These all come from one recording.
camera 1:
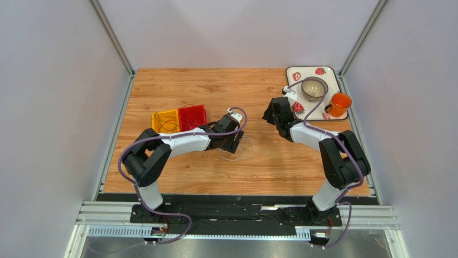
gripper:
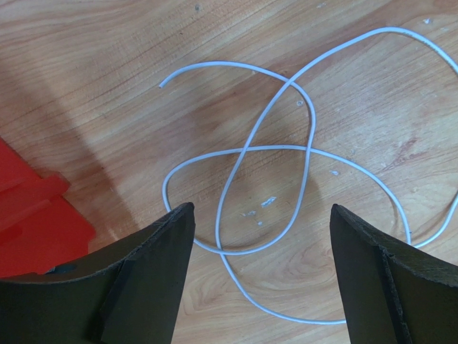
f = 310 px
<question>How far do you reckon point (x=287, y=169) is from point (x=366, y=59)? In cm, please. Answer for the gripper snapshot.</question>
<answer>6.6cm</answer>
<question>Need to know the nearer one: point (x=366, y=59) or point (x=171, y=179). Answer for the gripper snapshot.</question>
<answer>point (x=366, y=59)</answer>
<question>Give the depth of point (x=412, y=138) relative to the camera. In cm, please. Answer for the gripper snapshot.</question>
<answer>14.8cm</answer>
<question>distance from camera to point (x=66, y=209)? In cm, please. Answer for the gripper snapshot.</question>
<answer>17.1cm</answer>
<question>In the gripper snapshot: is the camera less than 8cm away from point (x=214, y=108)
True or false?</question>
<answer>false</answer>
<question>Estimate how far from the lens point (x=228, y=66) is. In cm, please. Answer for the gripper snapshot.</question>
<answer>15.1cm</answer>
